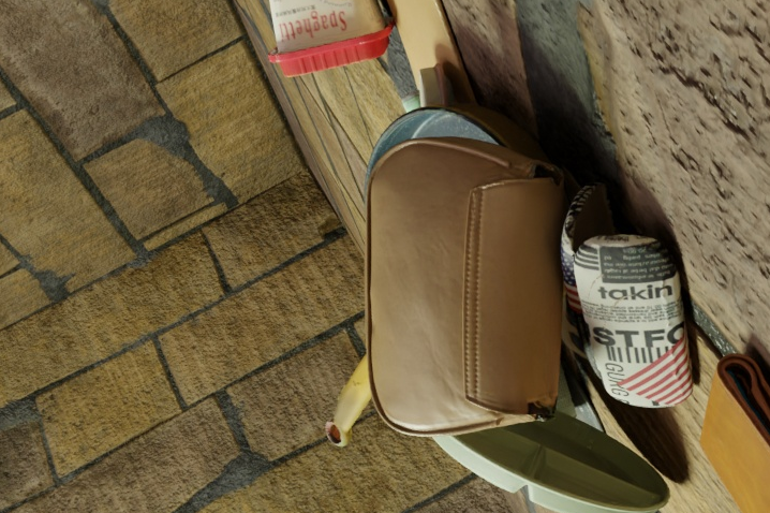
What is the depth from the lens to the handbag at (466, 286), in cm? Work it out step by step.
Opposite edges: (459, 137), (450, 435)
Physical size across the view ≈ 20.4 cm
Size in the image = √((459 - 450)² + (435 - 137)²) = 298 px
Focal length ≈ 980 px
Distance from the camera = focal length × physical size / size in the image = 980 × 20.4 / 298 = 67.1 cm
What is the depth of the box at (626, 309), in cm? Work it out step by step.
Opposite edges: (602, 185), (632, 406)
Physical size across the view ≈ 14.6 cm
Size in the image = √((632 - 602)² + (406 - 185)²) = 223 px
Distance from the camera = focal length × physical size / size in the image = 980 × 14.6 / 223 = 64.2 cm
